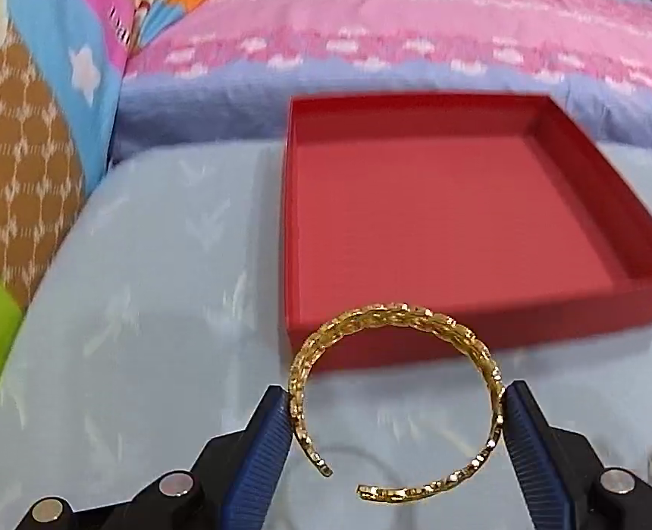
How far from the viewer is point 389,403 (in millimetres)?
238

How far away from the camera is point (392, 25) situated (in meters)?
0.550

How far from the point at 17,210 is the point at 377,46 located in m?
0.410

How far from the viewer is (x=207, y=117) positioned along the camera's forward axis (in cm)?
45.9

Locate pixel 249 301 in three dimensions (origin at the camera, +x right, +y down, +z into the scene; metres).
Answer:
(-0.049, 0.023, 0.293)

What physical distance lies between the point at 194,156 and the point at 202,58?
0.505ft

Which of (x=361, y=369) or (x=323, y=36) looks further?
(x=323, y=36)

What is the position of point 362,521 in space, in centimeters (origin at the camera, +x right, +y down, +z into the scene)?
(1.4, 12.0, 19.6)

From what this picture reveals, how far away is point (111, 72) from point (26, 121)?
0.555 ft

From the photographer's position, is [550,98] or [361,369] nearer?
[361,369]

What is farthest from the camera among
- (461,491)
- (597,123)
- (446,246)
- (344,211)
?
(597,123)

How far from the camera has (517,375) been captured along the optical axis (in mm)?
240

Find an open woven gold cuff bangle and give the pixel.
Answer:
(393, 396)

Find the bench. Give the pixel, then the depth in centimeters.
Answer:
[151, 309], 29.4 centimeters

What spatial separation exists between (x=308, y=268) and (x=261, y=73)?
0.252 m

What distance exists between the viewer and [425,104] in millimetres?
387

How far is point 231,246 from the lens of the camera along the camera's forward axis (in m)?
0.330

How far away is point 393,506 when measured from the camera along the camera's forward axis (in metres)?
0.199

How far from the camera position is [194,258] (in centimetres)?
32.4
